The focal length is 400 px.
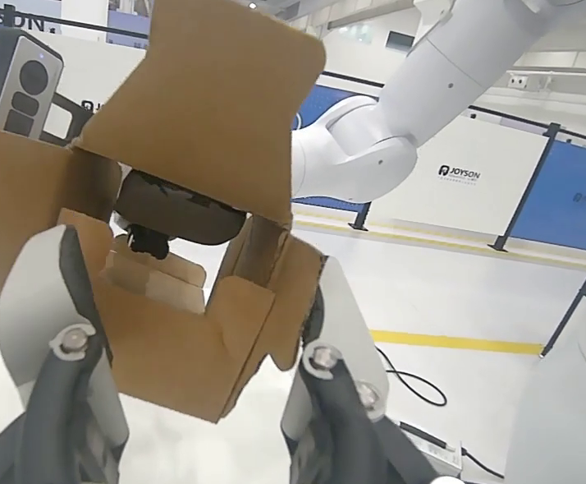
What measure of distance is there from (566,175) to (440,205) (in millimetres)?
1132

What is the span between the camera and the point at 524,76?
5.299 meters

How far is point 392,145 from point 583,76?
18.731ft

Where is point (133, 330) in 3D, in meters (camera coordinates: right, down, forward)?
(-0.054, 0.031, 0.127)

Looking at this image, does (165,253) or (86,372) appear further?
(165,253)

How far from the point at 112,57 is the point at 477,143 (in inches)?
116.92

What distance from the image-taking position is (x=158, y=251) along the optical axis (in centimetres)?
21.6

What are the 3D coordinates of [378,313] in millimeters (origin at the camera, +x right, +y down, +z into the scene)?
(450, 384, 2230)

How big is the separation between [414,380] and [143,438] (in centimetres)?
158.1

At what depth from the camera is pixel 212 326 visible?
0.132 meters

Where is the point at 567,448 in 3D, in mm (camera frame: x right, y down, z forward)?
(231, 173, 362)

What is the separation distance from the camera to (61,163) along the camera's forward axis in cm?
10.8

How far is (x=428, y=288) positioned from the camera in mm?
2743

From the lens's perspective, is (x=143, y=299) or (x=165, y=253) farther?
(x=165, y=253)

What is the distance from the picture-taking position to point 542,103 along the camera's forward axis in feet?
16.746

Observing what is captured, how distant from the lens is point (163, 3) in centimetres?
7.5

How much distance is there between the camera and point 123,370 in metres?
0.129

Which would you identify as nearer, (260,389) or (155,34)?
(155,34)

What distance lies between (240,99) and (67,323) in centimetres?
6.6

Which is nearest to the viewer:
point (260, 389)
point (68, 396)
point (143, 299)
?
point (68, 396)

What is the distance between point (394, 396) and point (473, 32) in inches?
56.53

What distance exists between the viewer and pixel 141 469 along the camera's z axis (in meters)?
0.332

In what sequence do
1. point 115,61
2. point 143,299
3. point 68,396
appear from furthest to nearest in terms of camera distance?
point 115,61 > point 143,299 > point 68,396
